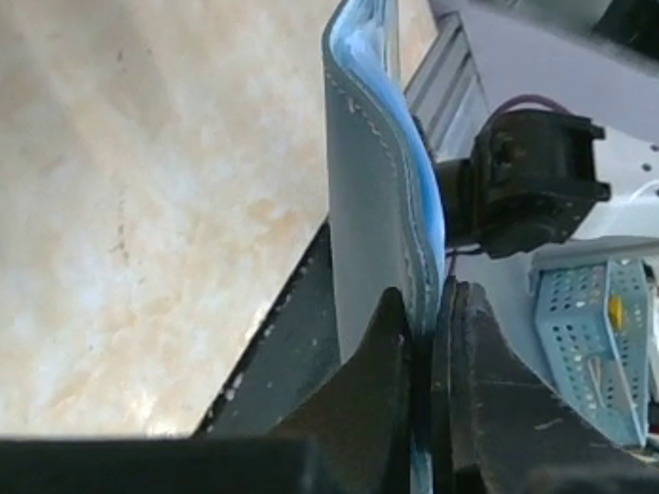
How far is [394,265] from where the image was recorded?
14.5 cm

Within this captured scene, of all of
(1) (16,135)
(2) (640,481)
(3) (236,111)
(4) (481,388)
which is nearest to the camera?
(2) (640,481)

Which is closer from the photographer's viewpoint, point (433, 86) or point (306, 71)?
point (306, 71)

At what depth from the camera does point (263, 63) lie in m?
0.48

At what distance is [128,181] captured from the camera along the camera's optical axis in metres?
0.37

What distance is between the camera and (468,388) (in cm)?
9.6

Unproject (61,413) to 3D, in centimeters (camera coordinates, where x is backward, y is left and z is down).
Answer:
(-32.6, 9.8, 6.1)

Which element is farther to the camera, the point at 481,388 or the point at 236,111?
the point at 236,111

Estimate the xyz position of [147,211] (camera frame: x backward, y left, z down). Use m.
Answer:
(-0.381, 0.080, -0.016)

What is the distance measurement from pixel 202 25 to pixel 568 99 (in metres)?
0.52

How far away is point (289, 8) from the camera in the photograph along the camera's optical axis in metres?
0.52

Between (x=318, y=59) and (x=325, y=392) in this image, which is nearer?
(x=325, y=392)

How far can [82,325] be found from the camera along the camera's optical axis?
1.112ft

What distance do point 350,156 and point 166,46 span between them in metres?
0.28

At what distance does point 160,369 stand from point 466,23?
0.58 meters

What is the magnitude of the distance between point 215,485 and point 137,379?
0.34 m

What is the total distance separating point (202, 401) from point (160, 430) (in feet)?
0.10

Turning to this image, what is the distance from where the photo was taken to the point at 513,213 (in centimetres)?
51.1

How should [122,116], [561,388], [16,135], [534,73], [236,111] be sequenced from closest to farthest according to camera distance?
[16,135], [122,116], [236,111], [534,73], [561,388]

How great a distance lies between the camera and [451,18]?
0.81 meters

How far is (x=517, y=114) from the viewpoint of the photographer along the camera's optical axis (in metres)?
0.52

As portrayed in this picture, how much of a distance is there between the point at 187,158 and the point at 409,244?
11.36 inches

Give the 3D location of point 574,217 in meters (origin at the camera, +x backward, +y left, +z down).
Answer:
(-0.507, -0.156, -0.019)
